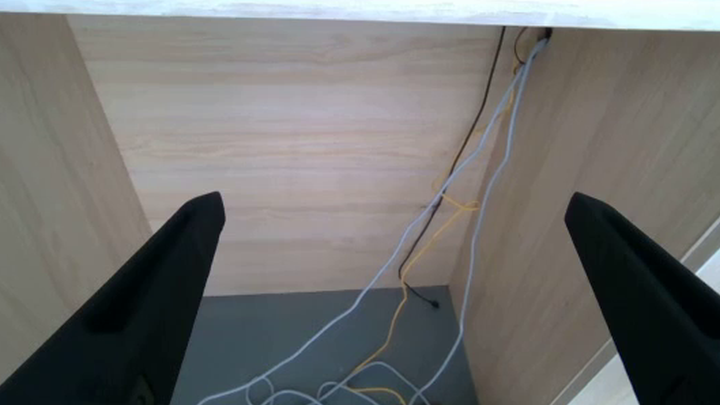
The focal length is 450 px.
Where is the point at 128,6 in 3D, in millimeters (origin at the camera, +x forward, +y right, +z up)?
(229, -112, 95)

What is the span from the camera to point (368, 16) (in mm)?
242

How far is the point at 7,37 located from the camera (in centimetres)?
59.5

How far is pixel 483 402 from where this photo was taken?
3.386ft

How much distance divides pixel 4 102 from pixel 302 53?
1.399 ft

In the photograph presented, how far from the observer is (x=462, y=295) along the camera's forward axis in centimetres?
117.2

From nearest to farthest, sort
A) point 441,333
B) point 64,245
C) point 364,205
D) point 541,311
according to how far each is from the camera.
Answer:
point 64,245
point 541,311
point 364,205
point 441,333

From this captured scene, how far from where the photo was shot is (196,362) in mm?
1099

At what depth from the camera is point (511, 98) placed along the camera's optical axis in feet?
2.829

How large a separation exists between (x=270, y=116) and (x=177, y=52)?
187 millimetres

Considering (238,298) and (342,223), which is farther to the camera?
(238,298)

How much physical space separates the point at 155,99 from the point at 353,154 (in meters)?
0.379

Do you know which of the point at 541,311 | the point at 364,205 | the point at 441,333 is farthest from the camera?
the point at 441,333

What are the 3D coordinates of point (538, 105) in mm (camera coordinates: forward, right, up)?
(791, 308, 166)

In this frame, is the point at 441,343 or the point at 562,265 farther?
the point at 441,343

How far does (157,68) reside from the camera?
790mm

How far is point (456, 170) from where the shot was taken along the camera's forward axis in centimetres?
98.7

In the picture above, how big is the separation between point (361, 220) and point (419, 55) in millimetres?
414

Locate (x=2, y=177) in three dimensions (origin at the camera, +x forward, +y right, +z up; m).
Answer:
(0.562, -0.432, 0.030)

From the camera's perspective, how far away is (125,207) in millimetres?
899

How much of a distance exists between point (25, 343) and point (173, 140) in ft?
1.400

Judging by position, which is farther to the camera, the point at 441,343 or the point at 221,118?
the point at 441,343

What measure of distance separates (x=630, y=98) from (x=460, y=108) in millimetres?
352
